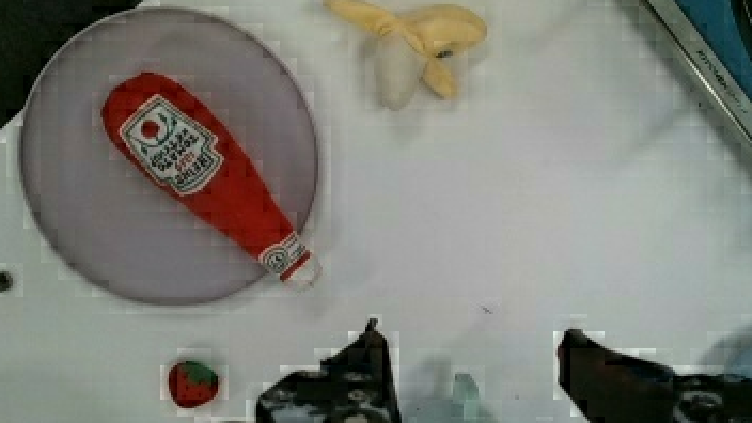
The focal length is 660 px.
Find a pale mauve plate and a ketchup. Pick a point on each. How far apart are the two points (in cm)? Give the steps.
Pale mauve plate: at (88, 246), depth ≈ 54.4 cm
Ketchup: at (208, 182), depth ≈ 50.3 cm
Difference in the image plane ≈ 11.7 cm
Depth difference = 54.4 − 50.3 = 4.1 cm
Total distance = √(difference in the image plane² + depth difference²) = √(11.7² + 4.1²) = 12.4 cm
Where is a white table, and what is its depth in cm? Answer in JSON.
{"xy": [539, 204], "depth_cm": 55.5}
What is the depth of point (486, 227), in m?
0.554
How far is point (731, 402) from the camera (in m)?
0.122
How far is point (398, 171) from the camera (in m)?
0.551
